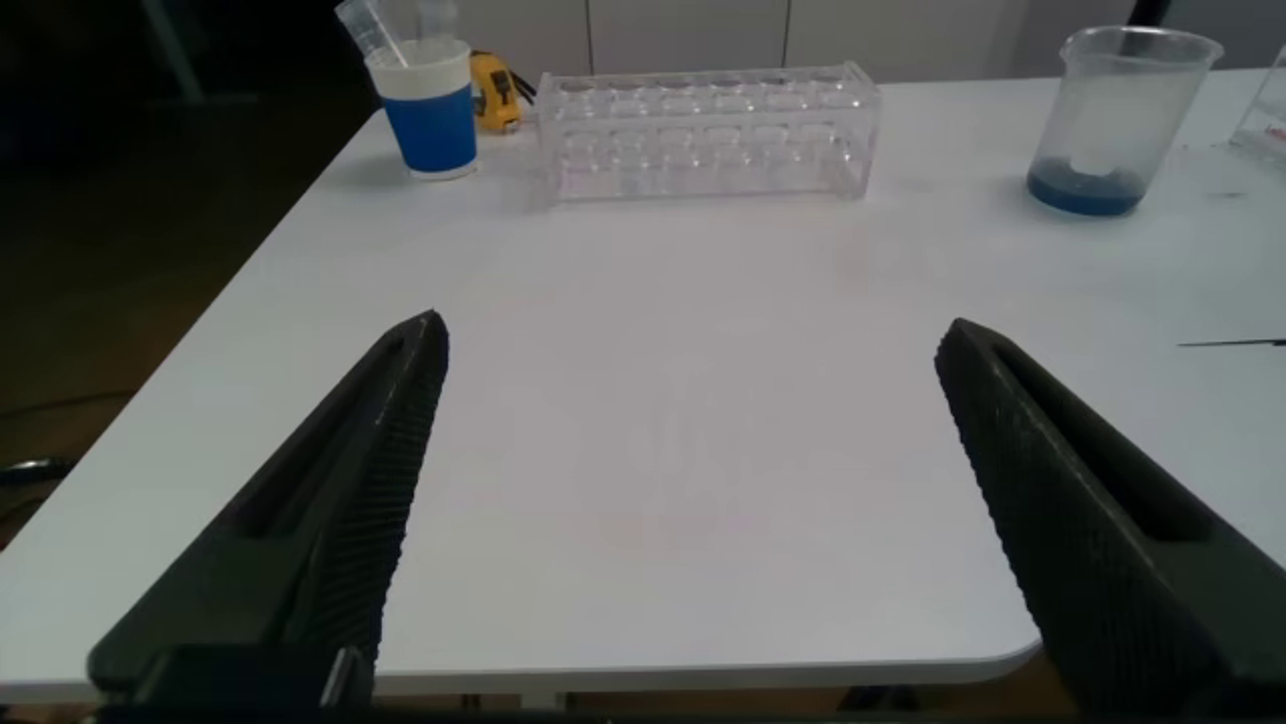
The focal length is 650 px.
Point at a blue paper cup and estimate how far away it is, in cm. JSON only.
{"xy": [426, 89], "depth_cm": 47.5}
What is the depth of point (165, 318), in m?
1.72
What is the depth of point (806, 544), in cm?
25.7
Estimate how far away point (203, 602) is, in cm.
6.5
